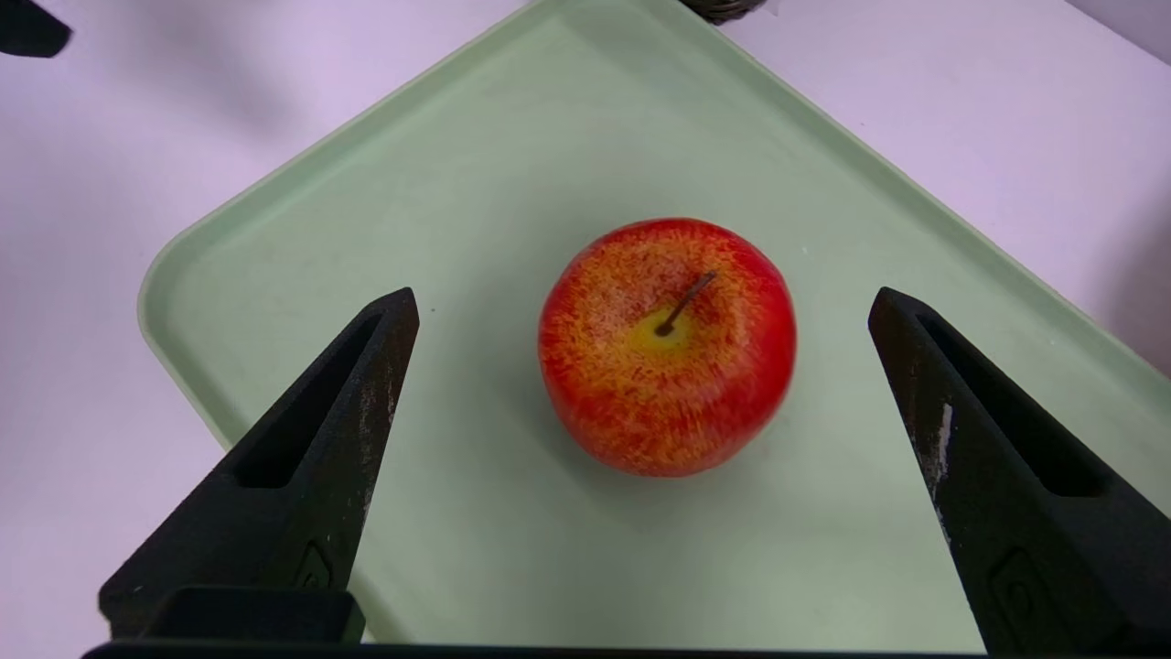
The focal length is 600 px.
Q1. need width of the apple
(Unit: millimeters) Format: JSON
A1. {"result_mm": 71}

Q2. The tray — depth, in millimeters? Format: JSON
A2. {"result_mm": 272}

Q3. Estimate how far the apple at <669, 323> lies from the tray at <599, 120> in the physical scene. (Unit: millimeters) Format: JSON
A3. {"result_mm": 143}

